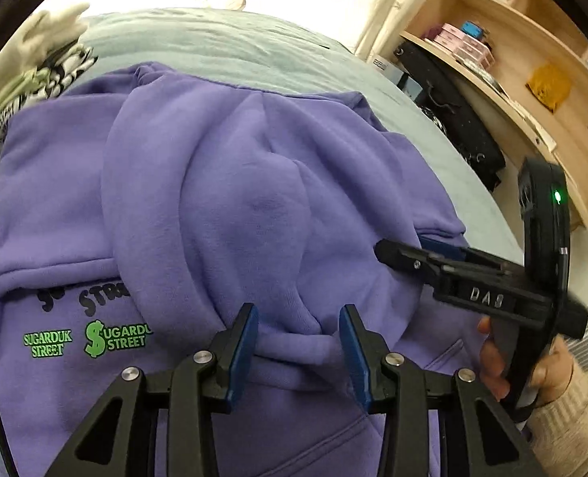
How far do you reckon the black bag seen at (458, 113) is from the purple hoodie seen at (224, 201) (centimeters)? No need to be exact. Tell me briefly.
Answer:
Just about 112 centimetres.
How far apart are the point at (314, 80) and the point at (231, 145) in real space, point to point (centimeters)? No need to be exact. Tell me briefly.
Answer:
The distance is about 36 centimetres.
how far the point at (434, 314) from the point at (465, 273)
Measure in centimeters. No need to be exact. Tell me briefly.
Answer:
Estimated: 8 centimetres.
